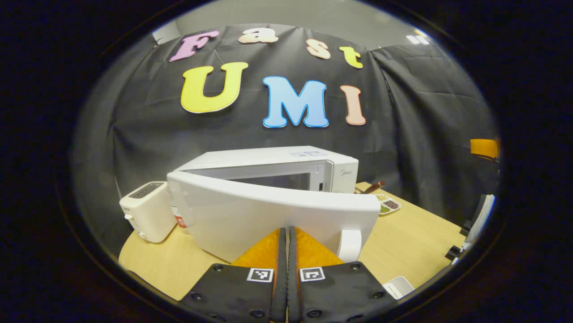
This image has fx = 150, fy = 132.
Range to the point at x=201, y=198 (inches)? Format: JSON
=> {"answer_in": 7.1}
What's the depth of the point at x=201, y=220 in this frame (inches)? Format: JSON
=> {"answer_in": 8.0}
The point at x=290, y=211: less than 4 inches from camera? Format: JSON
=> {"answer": false}
